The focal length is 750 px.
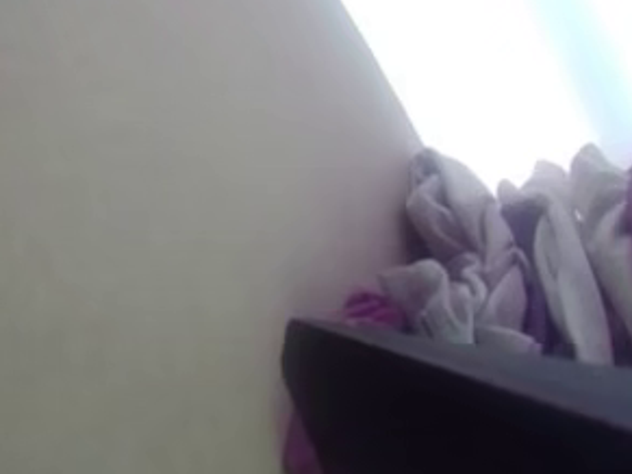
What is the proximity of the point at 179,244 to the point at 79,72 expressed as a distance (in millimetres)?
55

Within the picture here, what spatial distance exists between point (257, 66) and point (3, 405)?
17.8 centimetres

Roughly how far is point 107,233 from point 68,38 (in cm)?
5.8

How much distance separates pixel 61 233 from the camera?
0.169 meters

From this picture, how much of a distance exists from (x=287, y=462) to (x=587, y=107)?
57.7 centimetres

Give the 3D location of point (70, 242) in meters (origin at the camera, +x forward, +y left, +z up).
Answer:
(0.170, 0.058, -0.002)

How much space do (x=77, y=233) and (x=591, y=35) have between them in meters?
0.611

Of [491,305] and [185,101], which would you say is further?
[491,305]

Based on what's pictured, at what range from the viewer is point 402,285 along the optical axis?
0.291m

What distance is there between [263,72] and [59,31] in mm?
105

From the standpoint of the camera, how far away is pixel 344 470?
0.099 meters

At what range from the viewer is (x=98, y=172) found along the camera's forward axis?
0.610ft

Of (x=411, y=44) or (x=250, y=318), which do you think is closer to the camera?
(x=250, y=318)

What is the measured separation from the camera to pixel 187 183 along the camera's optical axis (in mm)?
218

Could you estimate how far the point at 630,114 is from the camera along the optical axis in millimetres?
677

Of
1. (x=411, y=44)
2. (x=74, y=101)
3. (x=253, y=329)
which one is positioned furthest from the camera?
(x=411, y=44)

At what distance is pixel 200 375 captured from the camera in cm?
19.5

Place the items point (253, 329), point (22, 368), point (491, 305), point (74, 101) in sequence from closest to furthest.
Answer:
1. point (22, 368)
2. point (74, 101)
3. point (253, 329)
4. point (491, 305)

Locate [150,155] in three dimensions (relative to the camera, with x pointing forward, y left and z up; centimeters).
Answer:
(20.7, 4.7, 2.3)

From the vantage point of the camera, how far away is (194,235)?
8.36 inches

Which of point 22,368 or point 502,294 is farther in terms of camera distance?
point 502,294

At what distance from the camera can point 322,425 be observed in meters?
0.105

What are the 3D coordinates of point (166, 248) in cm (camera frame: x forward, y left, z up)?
(20.0, 4.0, -0.3)
